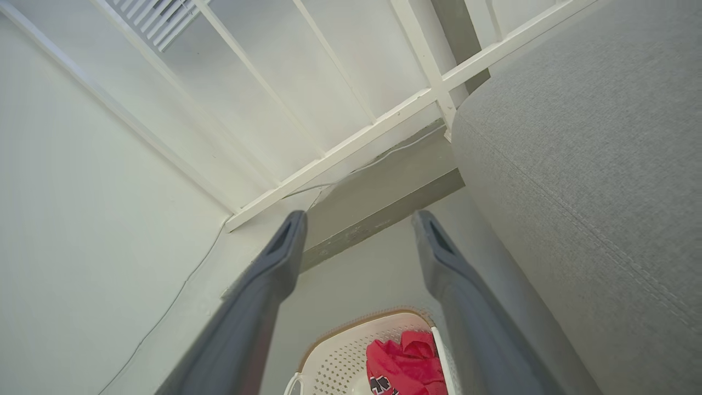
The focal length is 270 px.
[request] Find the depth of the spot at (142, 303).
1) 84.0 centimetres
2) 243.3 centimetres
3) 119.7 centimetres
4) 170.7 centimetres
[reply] 1) 84.0 centimetres
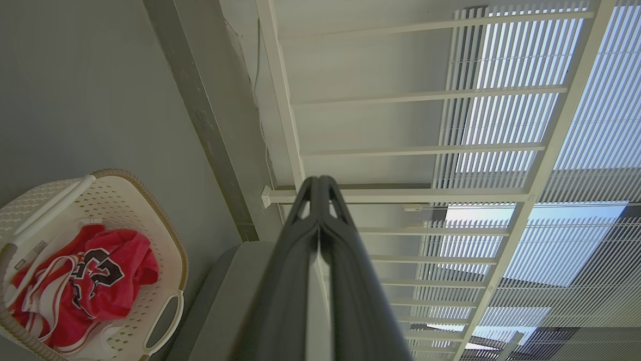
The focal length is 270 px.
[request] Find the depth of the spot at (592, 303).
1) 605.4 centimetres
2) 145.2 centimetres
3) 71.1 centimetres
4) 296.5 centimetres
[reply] 2) 145.2 centimetres
